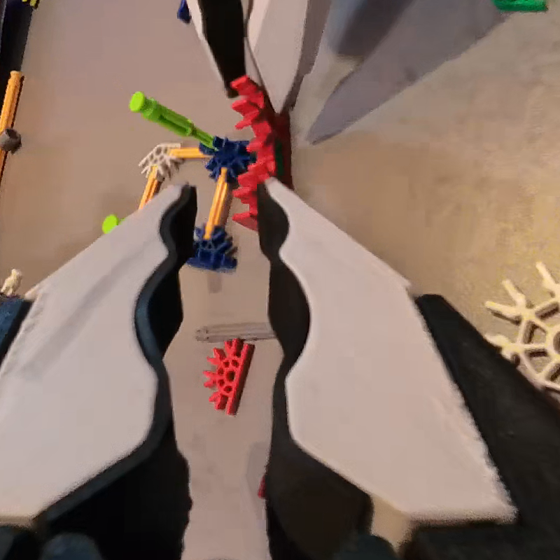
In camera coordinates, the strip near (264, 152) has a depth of 18 cm.
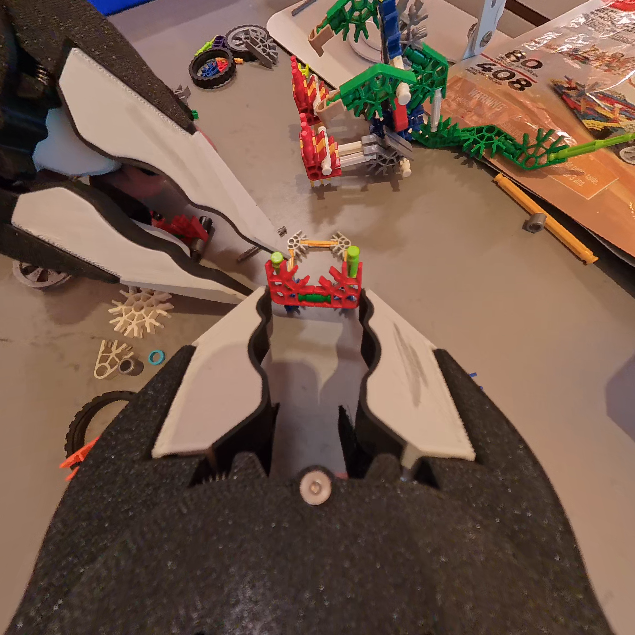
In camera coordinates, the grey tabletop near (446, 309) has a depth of 17 cm.
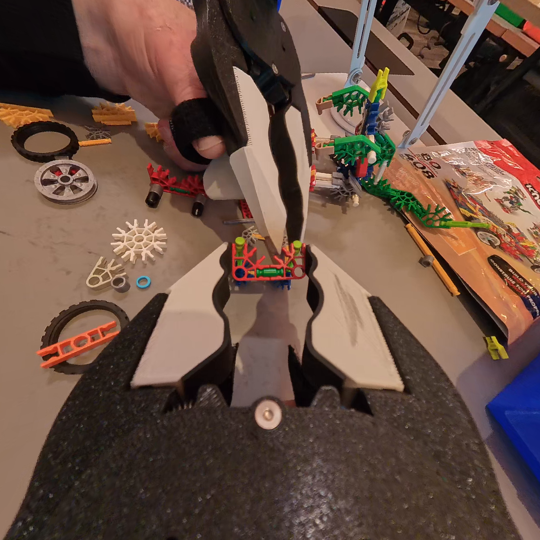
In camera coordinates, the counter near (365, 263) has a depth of 22 cm.
